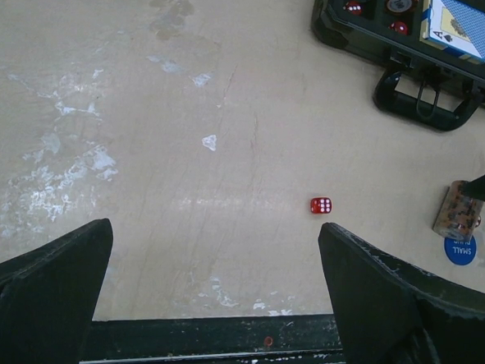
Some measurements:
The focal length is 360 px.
Question: Is the blue disc at (461, 251) at a distance of less than 0.31 m from the tips of the gripper fingers?
[A] No
[B] Yes
Answer: A

Question: How much left-right adjustment before the fingers are lined up with the red die at (321, 204)?
[A] left by 0.106 m
[B] right by 0.106 m
Answer: B

Question: How far is it, along the gripper's heading, from the fingertips to the red die at (321, 204)?
[A] 0.152 m
[B] 0.104 m
Answer: A

